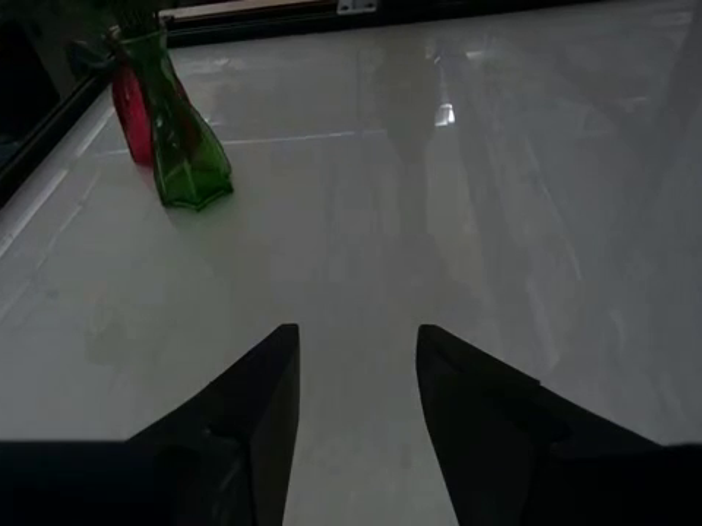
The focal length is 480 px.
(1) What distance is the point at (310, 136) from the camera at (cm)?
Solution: Approximately 42.9 centimeters.
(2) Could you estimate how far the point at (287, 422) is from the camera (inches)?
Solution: Around 3.3 inches.
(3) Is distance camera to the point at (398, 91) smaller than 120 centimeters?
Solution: yes
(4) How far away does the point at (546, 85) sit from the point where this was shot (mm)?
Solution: Its depth is about 454 millimeters.
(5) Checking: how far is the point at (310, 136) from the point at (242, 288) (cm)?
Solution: That's roughly 18.4 centimeters.
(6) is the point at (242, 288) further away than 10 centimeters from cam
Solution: yes
